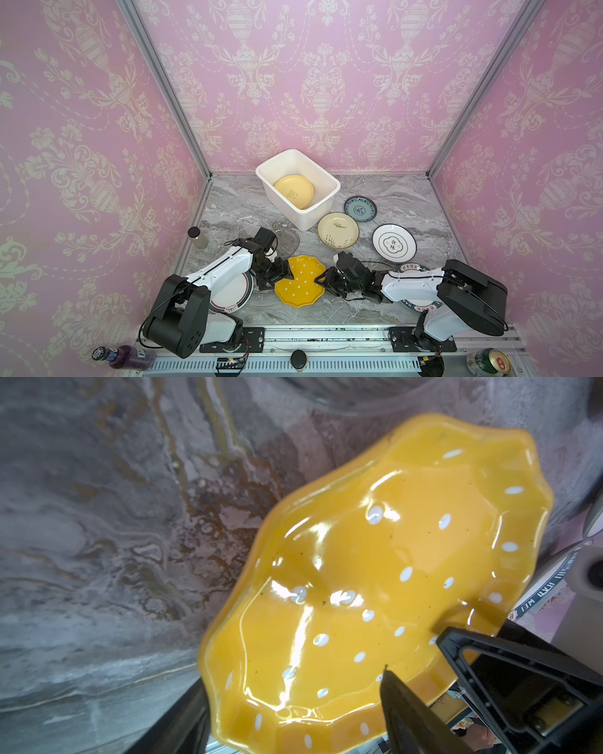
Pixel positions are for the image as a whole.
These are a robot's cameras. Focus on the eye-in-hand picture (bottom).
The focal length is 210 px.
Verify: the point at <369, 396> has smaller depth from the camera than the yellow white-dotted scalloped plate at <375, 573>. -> Yes.
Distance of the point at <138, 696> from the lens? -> Around 10.5 cm.
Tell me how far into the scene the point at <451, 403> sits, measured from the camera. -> About 9.3 cm from the camera.
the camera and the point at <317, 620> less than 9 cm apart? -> No.
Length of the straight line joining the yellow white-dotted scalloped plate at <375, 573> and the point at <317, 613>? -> Estimated: 3.8 cm.
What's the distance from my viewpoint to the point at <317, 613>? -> It's roughly 11.2 cm from the lens.
